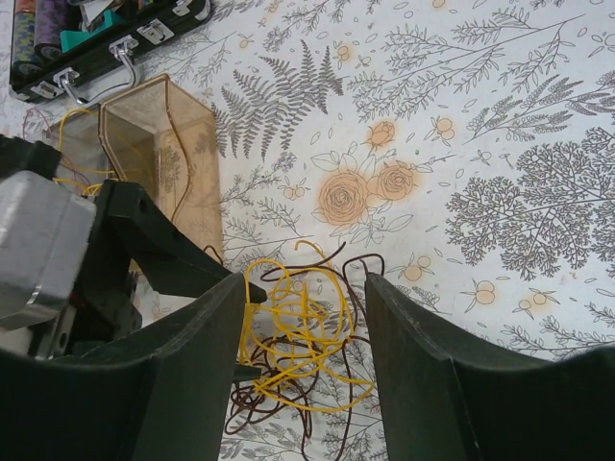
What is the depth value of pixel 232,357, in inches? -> 4.8 inches
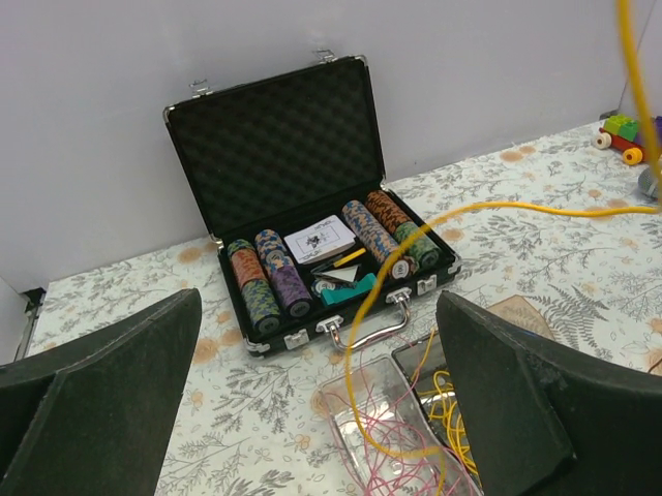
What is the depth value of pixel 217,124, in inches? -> 22.1 inches
